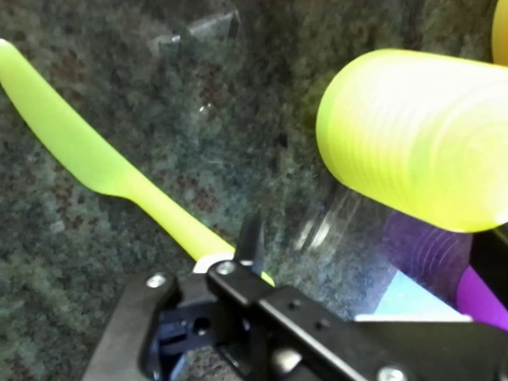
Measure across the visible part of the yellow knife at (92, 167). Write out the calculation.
Actual size ~ 2.3 cm
Edge pixels: (80, 182), (112, 147)
Size in pixels = sqrt((112 - 80)**2 + (182 - 147)**2) = 47 px
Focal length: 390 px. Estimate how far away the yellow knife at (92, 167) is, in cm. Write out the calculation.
Depth = focal length * actual size / size in pixels = 390 * 2.3 / 47 = 19.1 cm
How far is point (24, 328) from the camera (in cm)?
19.7
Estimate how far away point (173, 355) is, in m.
0.110
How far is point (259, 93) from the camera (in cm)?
18.8
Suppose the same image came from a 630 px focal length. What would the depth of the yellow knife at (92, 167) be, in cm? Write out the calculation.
Depth = focal length * actual size / size in pixels = 630 * 2.3 / 47 = 30.8 cm
